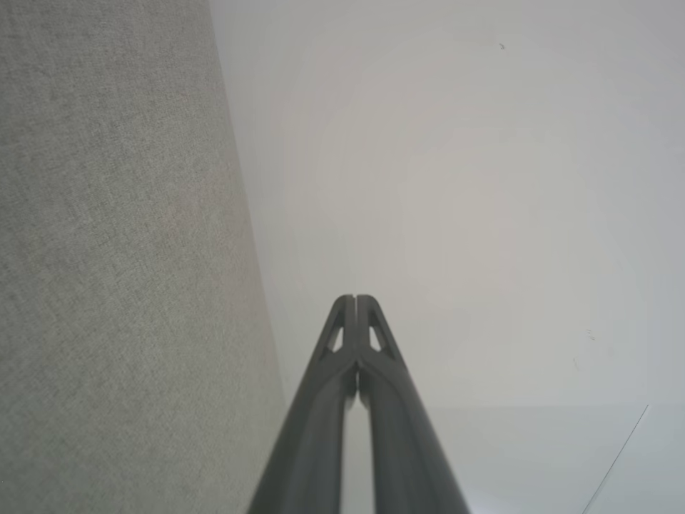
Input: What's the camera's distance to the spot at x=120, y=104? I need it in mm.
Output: 201mm
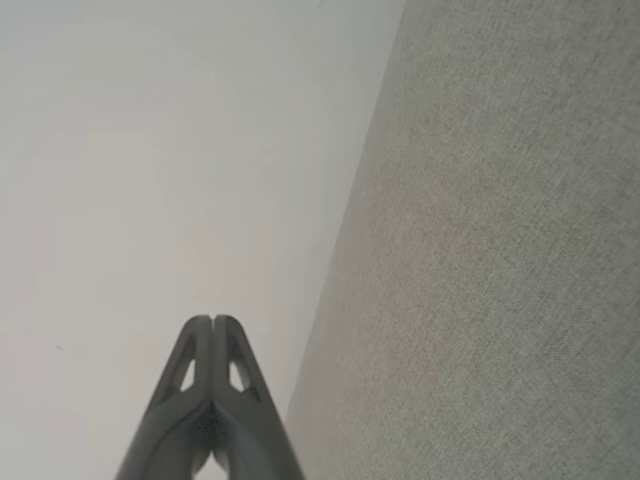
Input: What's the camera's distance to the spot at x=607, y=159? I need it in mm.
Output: 161mm
